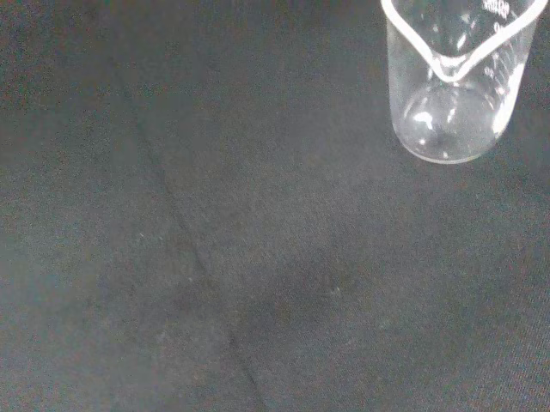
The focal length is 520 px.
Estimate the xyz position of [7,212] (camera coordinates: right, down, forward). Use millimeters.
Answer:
(-142, 3, 279)

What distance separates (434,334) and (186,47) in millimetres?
208

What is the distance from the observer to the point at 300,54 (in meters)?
0.284

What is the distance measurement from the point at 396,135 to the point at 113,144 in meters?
0.150

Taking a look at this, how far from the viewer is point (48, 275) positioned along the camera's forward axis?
0.256m

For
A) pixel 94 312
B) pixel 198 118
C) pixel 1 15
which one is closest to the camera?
pixel 94 312

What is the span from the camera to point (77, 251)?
258 mm

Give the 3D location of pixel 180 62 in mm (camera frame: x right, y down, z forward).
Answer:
(-56, -83, 301)

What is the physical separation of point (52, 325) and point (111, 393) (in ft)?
0.151

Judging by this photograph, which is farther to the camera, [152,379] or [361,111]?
[361,111]

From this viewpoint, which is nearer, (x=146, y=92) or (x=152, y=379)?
(x=152, y=379)

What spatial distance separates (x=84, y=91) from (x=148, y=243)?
4.49 inches

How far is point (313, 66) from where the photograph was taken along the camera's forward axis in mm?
278

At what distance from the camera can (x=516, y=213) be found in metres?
0.217

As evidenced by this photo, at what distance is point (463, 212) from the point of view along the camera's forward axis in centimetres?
22.2

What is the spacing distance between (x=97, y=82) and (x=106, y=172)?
66 millimetres

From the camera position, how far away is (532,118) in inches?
9.24

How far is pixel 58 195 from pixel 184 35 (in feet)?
0.385

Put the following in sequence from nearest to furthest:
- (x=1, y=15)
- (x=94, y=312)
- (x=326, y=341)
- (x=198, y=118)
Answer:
(x=326, y=341) → (x=94, y=312) → (x=198, y=118) → (x=1, y=15)

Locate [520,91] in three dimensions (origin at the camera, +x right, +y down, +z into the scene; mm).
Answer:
(111, -53, 242)

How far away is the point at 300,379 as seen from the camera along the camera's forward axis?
0.676ft

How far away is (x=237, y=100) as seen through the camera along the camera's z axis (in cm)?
27.9

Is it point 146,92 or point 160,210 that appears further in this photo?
point 146,92
